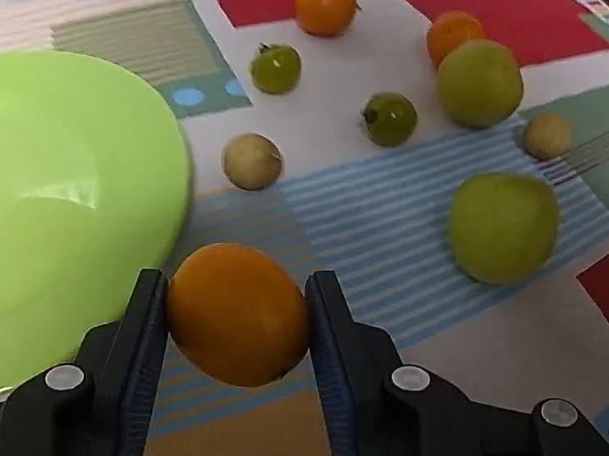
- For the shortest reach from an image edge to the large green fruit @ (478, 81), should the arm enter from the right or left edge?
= right
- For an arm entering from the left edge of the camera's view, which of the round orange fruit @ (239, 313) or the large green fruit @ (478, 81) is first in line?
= the round orange fruit
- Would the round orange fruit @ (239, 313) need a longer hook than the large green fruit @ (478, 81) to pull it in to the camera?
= no
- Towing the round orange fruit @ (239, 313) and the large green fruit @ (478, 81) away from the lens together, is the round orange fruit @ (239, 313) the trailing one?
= yes
